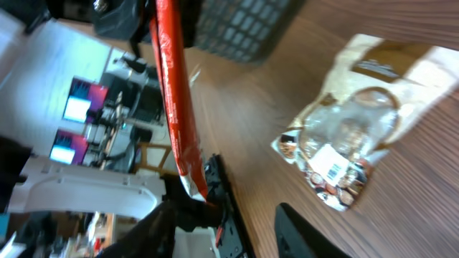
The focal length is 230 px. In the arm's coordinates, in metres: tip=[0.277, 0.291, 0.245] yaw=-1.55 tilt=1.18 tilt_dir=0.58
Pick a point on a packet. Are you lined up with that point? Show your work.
Packet: pixel (391, 77)
Where the gripper would land if lowered straight down: (426, 235)
Offset right in the image ≈ 0.026 m (measured parallel to the ground, though from here the point appears left of the landing spot)
Offset up in the image ≈ 0.171 m
Image right, in the arm's axes = (cos(yaw), sin(yaw)) = (cos(-1.55), sin(-1.55)) = (0.021, -1.000)
Image up, in the arm's axes = (-sin(yaw), cos(yaw)) = (1.000, 0.021)
Move = offset right × image right + offset up × image up = 0.026 × (0.021, -1.000) + 0.171 × (1.000, 0.021) = (0.172, -0.022) m
Goal = tip + move = (0.277, 0.291) + (0.172, -0.022) = (0.449, 0.269) m
Length of the move = √(0.172² + (-0.022)²) = 0.173 m
Lined up (within 0.02 m)? 0.173 ≥ 0.02, so no
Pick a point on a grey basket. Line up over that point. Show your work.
Grey basket: pixel (241, 26)
Where the gripper would land if lowered straight down: (426, 235)
Offset right in the image ≈ -0.156 m
Offset up in the image ≈ 0.378 m
Image right, in the arm's axes = (cos(yaw), sin(yaw)) = (cos(-1.55), sin(-1.55)) = (0.021, -1.000)
Image up, in the arm's axes = (-sin(yaw), cos(yaw)) = (1.000, 0.021)
Move = offset right × image right + offset up × image up = -0.156 × (0.021, -1.000) + 0.378 × (1.000, 0.021) = (0.375, 0.164) m
Goal = tip + move = (0.277, 0.291) + (0.375, 0.164) = (0.652, 0.455) m
Length of the move = √(0.375² + 0.164²) = 0.409 m
Lined up to begin with (within 0.02 m)? 0.409 ≥ 0.02, so no
